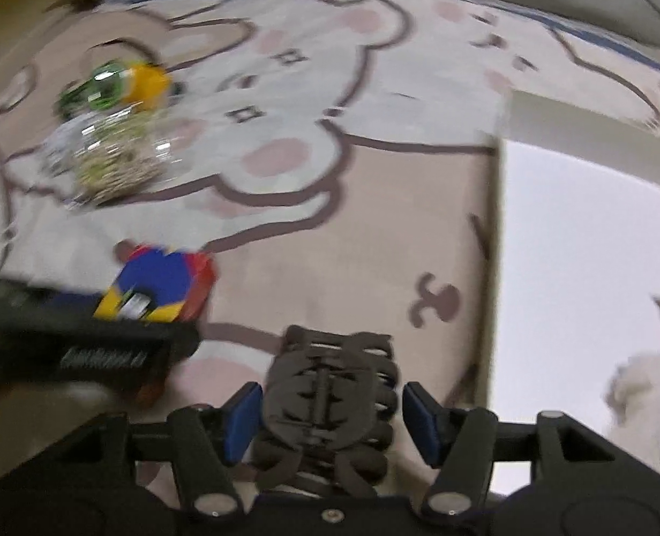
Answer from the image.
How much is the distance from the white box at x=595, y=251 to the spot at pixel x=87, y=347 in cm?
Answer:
28.7cm
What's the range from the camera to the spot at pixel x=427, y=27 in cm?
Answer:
37.0cm
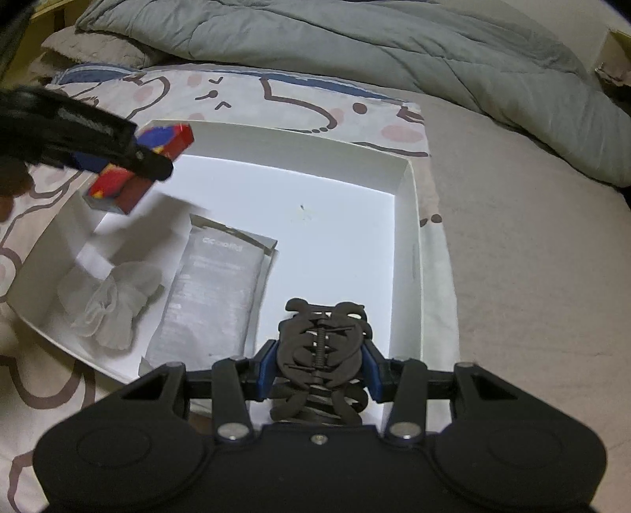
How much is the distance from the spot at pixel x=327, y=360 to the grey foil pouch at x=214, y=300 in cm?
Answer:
10.6cm
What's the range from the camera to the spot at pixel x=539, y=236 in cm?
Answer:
35.0cm
